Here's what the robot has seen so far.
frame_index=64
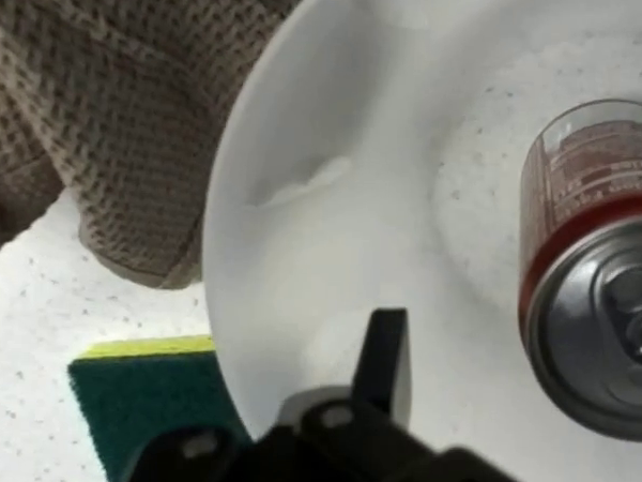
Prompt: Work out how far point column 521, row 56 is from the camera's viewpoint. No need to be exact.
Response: Around 9 inches

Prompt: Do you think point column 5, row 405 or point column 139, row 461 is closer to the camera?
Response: Point column 139, row 461

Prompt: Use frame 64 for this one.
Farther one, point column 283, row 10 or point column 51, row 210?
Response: Point column 51, row 210

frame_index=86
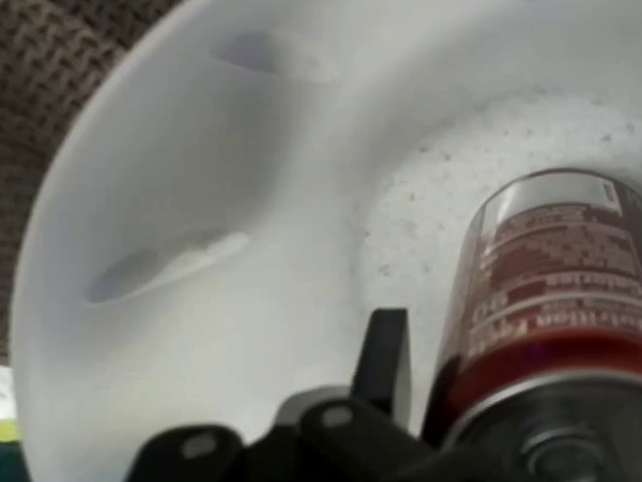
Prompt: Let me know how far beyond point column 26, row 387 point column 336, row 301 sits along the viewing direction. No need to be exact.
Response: Around 3 inches

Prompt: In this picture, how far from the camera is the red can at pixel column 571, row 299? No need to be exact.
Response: Around 5 inches

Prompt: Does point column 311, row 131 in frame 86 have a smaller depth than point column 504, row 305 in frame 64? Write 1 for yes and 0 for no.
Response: 1

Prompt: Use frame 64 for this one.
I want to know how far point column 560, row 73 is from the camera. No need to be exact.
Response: Around 9 inches

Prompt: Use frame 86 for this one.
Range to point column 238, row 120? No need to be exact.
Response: Around 7 inches

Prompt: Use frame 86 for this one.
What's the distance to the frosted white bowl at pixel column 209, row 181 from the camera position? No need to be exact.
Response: Around 7 inches

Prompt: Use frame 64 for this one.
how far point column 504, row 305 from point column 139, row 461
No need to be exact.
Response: Around 7 inches

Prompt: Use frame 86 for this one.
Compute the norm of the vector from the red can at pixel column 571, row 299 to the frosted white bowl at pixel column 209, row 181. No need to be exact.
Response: Around 3 inches

